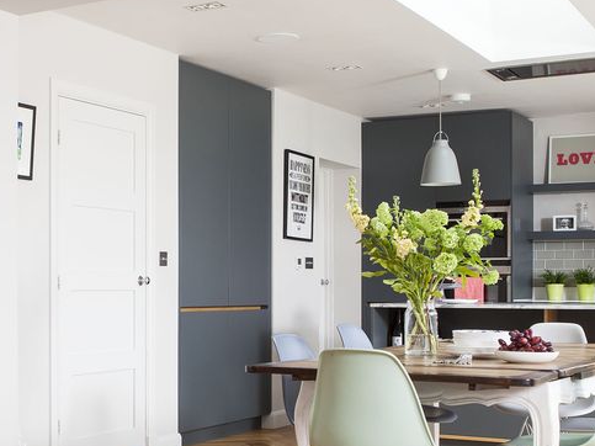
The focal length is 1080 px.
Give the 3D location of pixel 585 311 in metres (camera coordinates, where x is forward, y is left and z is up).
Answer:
(7.21, -1.80, -0.57)

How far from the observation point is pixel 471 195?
382 inches

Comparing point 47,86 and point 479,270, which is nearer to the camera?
point 479,270

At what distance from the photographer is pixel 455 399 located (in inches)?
167

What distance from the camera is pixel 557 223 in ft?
32.8

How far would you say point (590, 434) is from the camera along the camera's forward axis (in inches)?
175

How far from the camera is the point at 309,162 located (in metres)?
8.81

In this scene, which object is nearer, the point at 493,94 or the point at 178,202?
the point at 178,202

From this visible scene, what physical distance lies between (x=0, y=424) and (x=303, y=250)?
4.22 m

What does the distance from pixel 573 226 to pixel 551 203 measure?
0.31 meters

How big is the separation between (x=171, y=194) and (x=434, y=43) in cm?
183

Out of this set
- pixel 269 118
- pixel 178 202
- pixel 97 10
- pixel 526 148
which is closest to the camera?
pixel 97 10

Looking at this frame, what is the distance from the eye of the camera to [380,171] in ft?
32.2

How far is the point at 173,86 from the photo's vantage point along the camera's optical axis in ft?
22.6

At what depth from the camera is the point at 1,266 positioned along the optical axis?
4886 mm

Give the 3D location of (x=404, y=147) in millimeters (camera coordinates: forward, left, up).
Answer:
(9757, -908, 651)

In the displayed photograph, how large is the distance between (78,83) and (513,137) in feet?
15.2

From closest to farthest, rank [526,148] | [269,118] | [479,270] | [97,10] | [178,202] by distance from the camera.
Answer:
[479,270] < [97,10] < [178,202] < [269,118] < [526,148]

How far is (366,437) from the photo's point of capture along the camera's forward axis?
3704 mm

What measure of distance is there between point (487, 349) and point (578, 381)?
0.49m

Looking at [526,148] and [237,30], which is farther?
[526,148]

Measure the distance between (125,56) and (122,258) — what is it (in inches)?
47.2

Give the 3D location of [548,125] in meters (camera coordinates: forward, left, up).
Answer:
(10.22, -2.20, 0.86)
